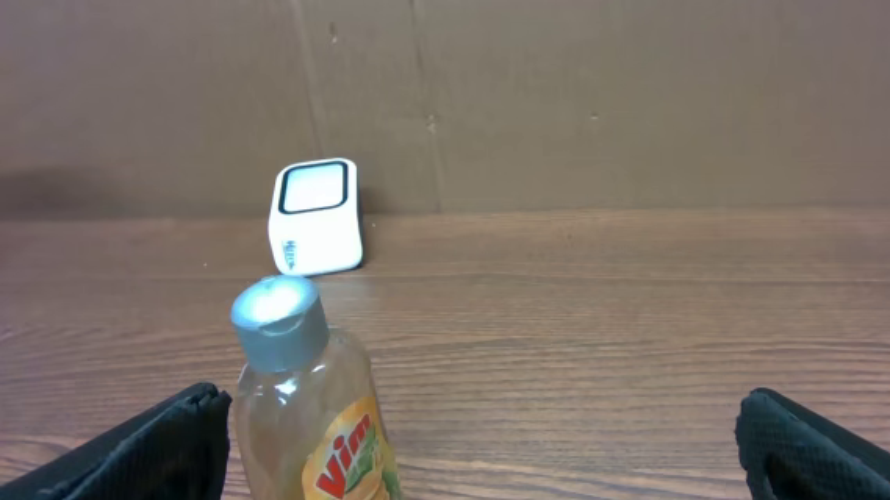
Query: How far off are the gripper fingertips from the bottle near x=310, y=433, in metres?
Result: Approximately 0.127 m.
